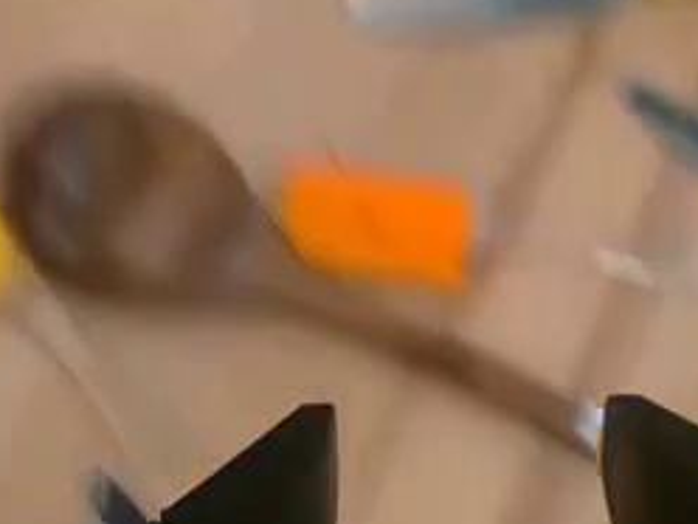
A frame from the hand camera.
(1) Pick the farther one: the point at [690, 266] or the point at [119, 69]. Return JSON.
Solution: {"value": "point at [690, 266]"}
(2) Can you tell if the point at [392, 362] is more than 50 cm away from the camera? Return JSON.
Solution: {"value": false}
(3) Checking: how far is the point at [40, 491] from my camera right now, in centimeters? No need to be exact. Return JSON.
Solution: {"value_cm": 25}
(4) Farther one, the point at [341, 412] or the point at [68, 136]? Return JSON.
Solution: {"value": "point at [341, 412]"}
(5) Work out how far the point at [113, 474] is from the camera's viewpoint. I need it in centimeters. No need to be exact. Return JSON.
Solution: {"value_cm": 25}
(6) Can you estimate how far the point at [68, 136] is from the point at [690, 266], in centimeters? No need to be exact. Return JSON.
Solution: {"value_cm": 21}
